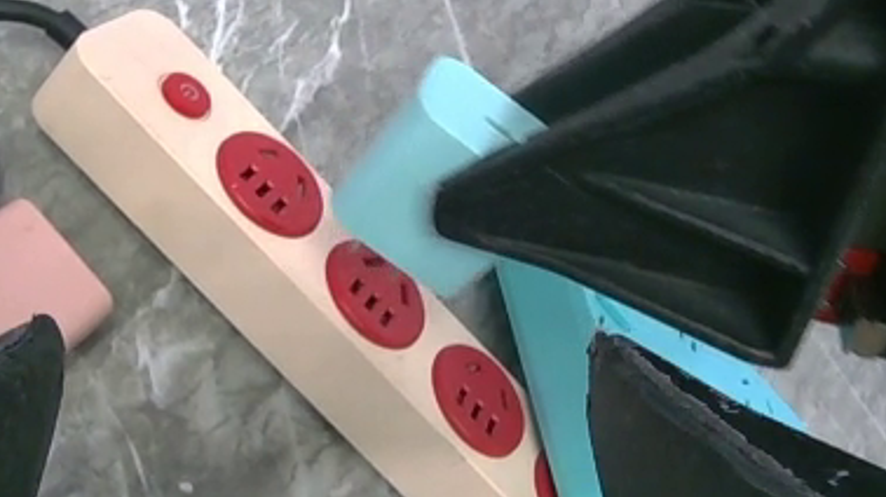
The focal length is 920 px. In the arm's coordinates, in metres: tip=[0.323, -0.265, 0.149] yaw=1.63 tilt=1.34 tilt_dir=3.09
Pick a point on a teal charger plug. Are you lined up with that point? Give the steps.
Teal charger plug: pixel (413, 162)
Spot straight below the gripper: (128, 477)
Error right in the picture ≈ 0.032 m
Error up in the picture ≈ 0.056 m
Picture right, in the arm's axes = (cos(yaw), sin(yaw)) = (cos(1.63), sin(1.63)) = (-0.059, 0.998)
Picture up, in the arm's axes = (-sin(yaw), cos(yaw)) = (-0.998, -0.059)
Move = error right × picture right + error up × picture up = 0.032 × (-0.059, 0.998) + 0.056 × (-0.998, -0.059) = (-0.058, 0.029) m
Goal = tip + move = (0.323, -0.265) + (-0.058, 0.029) = (0.265, -0.236) m
Length of the move = √((-0.058)² + 0.029²) = 0.065 m
Lined up (within 0.02 m)? 0.065 ≥ 0.02, so no
